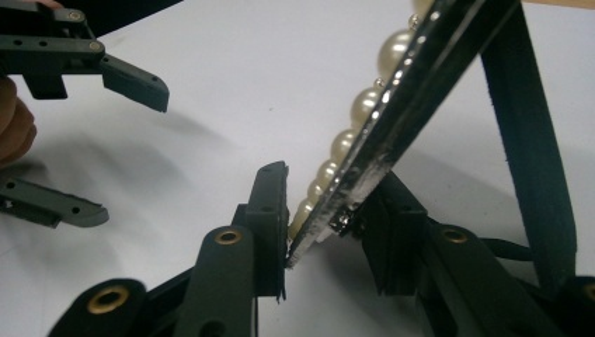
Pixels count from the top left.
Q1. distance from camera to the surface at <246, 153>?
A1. 208mm

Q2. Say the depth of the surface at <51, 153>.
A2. 236mm

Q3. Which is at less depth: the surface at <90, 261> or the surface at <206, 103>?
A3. the surface at <90, 261>

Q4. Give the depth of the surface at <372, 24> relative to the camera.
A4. 316mm

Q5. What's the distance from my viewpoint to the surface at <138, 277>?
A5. 155mm

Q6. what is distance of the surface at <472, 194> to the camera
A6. 163mm

